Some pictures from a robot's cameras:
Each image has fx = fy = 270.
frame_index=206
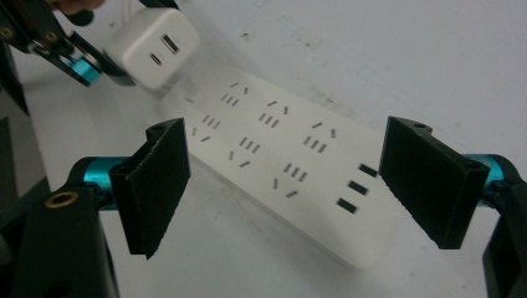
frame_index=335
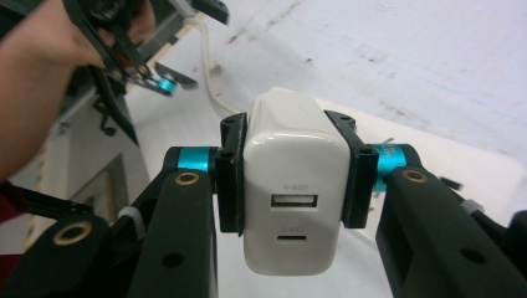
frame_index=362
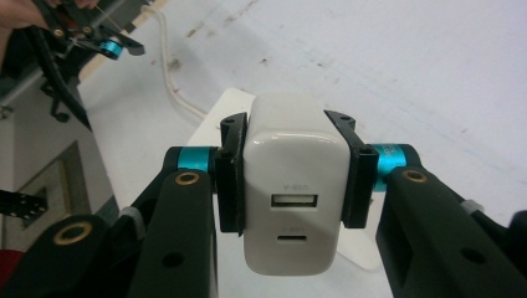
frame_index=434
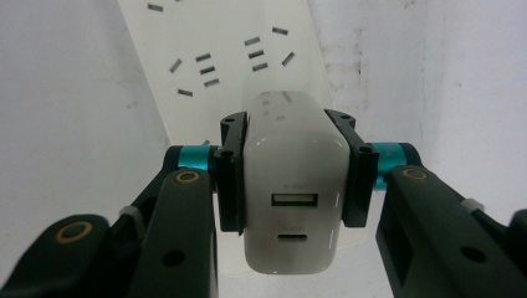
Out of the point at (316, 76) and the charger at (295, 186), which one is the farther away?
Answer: The point at (316, 76).
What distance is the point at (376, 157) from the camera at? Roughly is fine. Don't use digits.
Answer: Three inches.
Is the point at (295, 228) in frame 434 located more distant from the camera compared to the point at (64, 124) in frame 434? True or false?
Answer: False.
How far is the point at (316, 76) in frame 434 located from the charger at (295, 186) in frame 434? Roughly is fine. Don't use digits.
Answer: Three inches.
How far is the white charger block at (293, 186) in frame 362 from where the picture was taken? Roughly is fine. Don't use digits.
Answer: Three inches.
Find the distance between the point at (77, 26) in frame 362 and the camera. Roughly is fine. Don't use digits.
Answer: Ten inches.
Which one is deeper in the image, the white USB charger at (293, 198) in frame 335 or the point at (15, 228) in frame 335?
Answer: The point at (15, 228) in frame 335.
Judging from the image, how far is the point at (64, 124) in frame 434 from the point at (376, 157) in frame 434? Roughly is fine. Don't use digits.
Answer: Seven inches.
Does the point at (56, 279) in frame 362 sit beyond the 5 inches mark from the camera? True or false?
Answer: False.
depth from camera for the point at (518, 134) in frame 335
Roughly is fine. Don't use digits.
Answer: Seven inches.
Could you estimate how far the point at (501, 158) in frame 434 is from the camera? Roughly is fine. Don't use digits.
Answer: Seven inches.
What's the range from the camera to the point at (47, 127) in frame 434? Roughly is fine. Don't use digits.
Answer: Seven inches.
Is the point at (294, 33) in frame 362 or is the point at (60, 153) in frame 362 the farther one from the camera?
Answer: The point at (60, 153) in frame 362.
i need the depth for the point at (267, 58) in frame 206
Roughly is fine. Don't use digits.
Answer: Eleven inches.
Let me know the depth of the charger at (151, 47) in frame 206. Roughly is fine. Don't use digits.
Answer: Seven inches.
